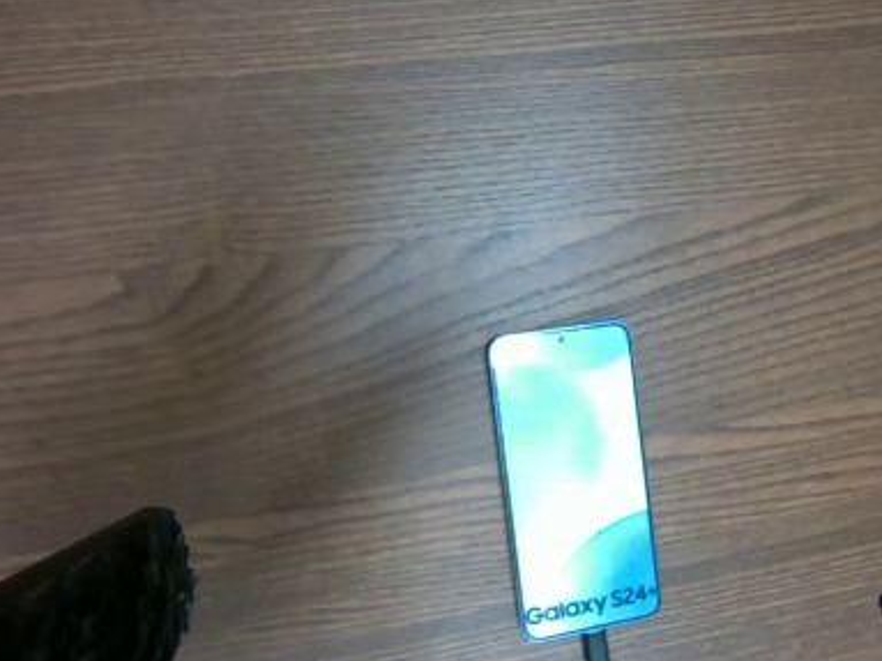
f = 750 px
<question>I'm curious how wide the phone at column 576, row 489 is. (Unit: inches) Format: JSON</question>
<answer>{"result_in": 2.9}</answer>
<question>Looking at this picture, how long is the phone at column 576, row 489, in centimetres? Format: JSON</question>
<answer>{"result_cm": 15.7}</answer>
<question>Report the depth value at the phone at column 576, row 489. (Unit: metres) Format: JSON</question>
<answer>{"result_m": 0.390}</answer>
